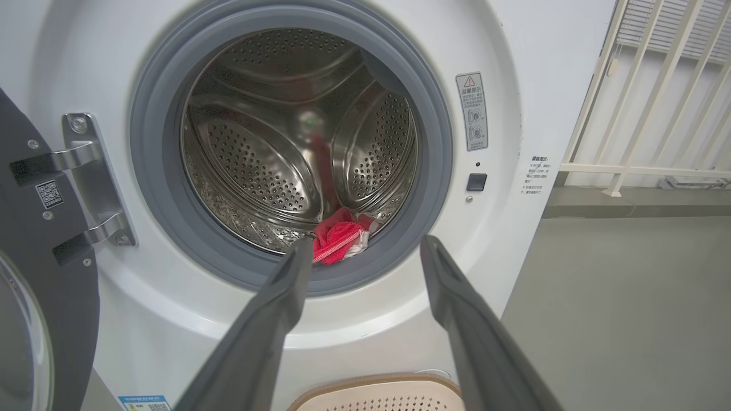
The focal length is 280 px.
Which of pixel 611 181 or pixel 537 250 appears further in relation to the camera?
pixel 611 181

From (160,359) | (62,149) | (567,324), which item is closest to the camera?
(62,149)

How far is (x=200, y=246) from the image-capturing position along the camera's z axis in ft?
1.042

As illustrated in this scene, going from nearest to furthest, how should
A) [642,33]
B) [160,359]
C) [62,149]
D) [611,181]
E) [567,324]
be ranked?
1. [62,149]
2. [160,359]
3. [567,324]
4. [642,33]
5. [611,181]

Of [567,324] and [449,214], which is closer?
[449,214]

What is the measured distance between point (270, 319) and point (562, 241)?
1.351 meters

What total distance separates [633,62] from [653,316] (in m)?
1.005

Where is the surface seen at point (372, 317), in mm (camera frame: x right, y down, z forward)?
(8, 171, 400)

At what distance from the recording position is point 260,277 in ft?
1.147

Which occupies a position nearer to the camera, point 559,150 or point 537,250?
point 559,150

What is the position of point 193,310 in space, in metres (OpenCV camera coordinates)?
(-0.223, 0.144, 0.351)

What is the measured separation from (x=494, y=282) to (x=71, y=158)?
0.491 meters

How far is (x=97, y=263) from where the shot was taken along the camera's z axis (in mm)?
287

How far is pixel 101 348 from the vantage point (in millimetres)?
342

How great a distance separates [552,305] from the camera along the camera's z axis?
790mm

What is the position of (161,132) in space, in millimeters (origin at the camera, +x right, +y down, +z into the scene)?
(-195, -63, 257)

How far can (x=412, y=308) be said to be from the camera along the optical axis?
0.393 meters

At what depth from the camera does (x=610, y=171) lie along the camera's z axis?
1.342m

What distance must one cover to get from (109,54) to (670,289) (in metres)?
1.443

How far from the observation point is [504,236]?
0.353 m

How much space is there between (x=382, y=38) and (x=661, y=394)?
0.888 meters

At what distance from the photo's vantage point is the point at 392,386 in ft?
1.390

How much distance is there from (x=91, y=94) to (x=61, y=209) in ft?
0.340
